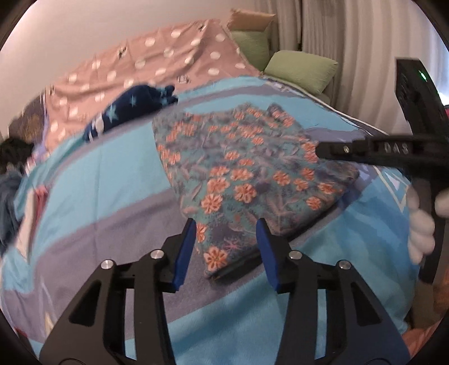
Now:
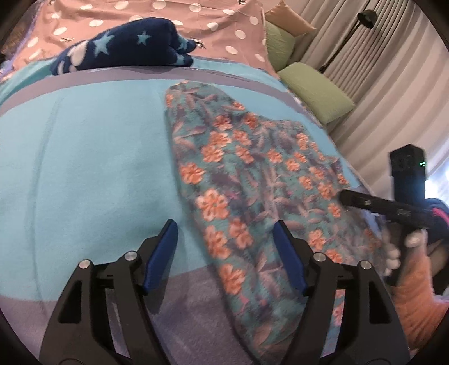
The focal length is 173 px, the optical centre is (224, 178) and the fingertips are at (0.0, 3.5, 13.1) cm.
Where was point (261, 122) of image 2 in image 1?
[203, 118]
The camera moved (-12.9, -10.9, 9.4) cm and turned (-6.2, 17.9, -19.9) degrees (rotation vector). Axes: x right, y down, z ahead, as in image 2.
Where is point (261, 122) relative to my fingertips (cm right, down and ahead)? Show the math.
Same point in image 1: (203, 118)
Lens distortion: small
With the camera's turn undone = (203, 118) rotated by (6.2, -17.9, 19.9) degrees = (172, 77)
Shift in x = 172 - 261 = -89 px
Pixels from centre = 172 - 224 = -52 px
Depth = (focal length × move right - pixels from centre × move ahead) / shift = (173 × (-12.9) - (-52) × 9.4) / (-89) = (-2231.7 - (-488.8)) / (-89) = -1742.9 / (-89) = 19.6 cm
Right of the camera ≈ 4.4 cm
Down from the camera ≈ -6.6 cm
From the fingertips = (right, down, depth) - fingertips = (4.4, -6.6, 19.6) - (0.0, 3.5, 13.1) = (4.4, -10.1, 6.5) cm
Between the fingers? no
